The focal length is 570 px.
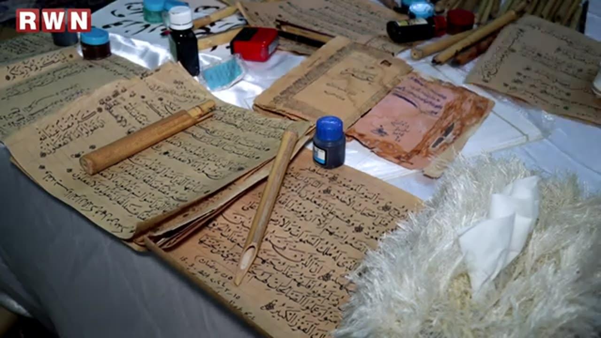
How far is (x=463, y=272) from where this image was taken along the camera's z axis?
14.5 inches

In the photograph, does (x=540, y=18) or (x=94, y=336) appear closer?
(x=94, y=336)

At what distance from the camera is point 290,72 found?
2.50ft

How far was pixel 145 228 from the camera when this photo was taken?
50 cm

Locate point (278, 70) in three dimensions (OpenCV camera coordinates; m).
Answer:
(-0.03, -0.14, 0.80)

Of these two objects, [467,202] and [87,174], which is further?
[87,174]

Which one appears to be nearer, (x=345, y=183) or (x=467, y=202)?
(x=467, y=202)

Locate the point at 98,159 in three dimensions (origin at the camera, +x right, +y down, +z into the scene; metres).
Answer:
(-0.21, -0.01, 0.58)

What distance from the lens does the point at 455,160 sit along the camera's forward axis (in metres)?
0.50

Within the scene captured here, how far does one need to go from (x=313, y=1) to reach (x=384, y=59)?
0.79 ft

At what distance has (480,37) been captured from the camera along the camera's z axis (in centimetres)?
84

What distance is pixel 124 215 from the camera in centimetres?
53

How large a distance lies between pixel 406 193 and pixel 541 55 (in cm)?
40

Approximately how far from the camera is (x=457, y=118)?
0.69m

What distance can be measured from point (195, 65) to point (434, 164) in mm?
356

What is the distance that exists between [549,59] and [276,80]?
1.27ft

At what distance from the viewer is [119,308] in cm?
57

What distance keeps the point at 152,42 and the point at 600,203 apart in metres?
0.65

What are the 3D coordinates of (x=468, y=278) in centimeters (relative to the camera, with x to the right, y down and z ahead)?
(11, 7, 37)

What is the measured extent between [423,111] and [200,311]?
37 cm

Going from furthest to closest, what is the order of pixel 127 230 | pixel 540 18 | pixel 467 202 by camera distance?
pixel 540 18 > pixel 127 230 > pixel 467 202

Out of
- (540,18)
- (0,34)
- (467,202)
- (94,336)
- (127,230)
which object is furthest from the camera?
(0,34)

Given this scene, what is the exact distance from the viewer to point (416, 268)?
14.8 inches
